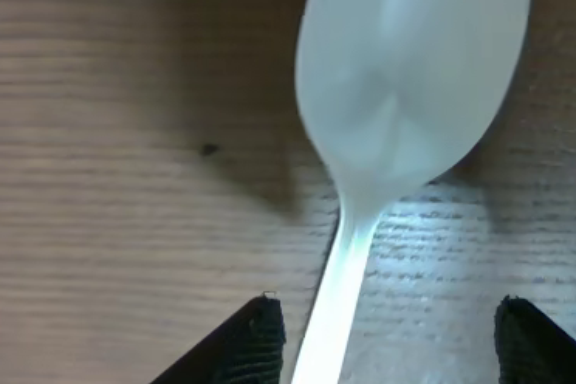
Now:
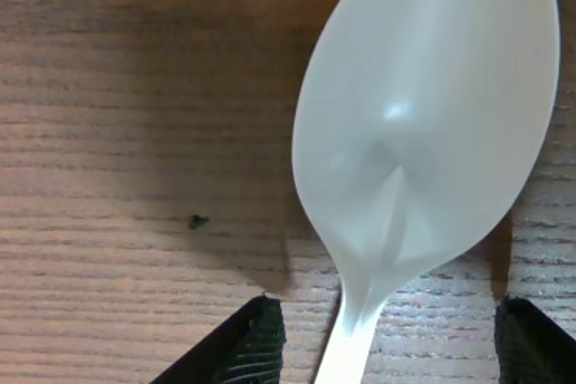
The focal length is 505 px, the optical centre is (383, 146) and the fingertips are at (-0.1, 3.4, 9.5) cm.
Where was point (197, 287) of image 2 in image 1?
[208, 212]
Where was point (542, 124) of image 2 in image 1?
[519, 52]
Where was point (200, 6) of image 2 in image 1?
out of view
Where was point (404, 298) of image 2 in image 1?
[396, 221]
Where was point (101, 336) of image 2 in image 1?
[119, 262]
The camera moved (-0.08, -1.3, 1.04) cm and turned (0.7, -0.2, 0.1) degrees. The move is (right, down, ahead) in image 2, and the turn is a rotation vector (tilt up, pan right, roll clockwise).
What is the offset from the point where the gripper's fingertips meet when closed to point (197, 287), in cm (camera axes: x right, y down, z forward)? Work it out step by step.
In image 1: (208, 212)
Lens distortion: small
Without the rotation = (208, 212) rotated by (-0.7, 0.2, -0.1) degrees = (210, 219)
Parallax in y = 219 - 287 = -68 px
Pixels from centre = 219 - 146 = 73 px
Depth = (focal length × move down - pixels from centre × move ahead) / parallax = (505 × (-1.3) - 73 × 1.04) / (-68) = (-656.5 - 75.92) / (-68) = -732.42 / (-68) = 10.8 cm
Right of the camera = (x - centre x) × depth / focal length = (197 - 383) × 10.8 / 505 = -4.0 cm
Down from the camera = (y - centre y) × depth / focal length = (287 - 146) × 10.8 / 505 = 3.0 cm
Offset = (right, down, depth) - fingertips = (-4.0, 3.0, 10.8) - (-0.1, 3.4, 9.5) = (-3.9, -0.4, 1.3) cm
Between the fingers? maybe
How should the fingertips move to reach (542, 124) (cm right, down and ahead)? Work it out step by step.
In image 1: (519, 52)
Lens distortion: small
Without the rotation = (519, 52) rotated by (-0.7, 0.2, -0.1) degrees = (520, 58)
Parallax in y = 58 - 124 = -66 px
Pixels from centre = 58 - 146 = -88 px
Depth = (focal length × move down - pixels from centre × move ahead) / parallax = (505 × (-1.3) - (-88) × 1.04) / (-66) = (-656.5 - (-91.52)) / (-66) = -564.98 / (-66) = 8.6 cm
Right of the camera = (x - centre x) × depth / focal length = (542 - 383) × 8.6 / 505 = 2.7 cm
Down from the camera = (y - centre y) × depth / focal length = (124 - 146) × 8.6 / 505 = -0.4 cm
Offset = (right, down, depth) - fingertips = (2.7, -0.4, 8.6) - (-0.1, 3.4, 9.5) = (2.8, -3.8, -0.9) cm
Between the fingers? no
